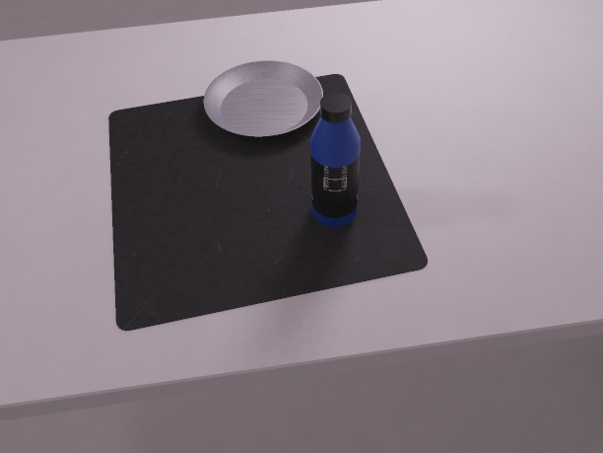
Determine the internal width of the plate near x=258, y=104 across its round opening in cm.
15.2

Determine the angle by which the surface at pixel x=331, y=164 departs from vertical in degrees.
0

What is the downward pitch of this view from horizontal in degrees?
50

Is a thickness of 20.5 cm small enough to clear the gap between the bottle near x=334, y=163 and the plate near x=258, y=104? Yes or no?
No.

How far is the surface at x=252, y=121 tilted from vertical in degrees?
90

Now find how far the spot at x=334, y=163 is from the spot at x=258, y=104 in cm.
24.6

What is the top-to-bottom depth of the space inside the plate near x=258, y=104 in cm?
1.6

